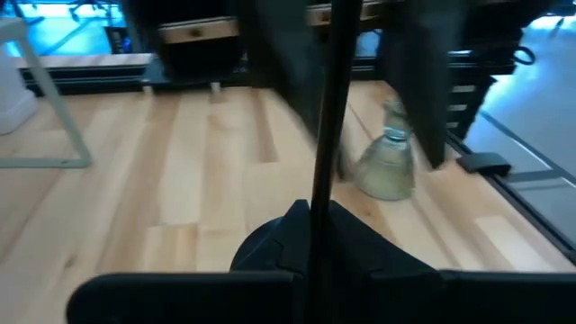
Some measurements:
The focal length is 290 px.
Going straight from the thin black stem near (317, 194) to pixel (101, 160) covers 35 cm.
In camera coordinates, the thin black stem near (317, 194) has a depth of 9 cm.
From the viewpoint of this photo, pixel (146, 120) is 42 cm away.
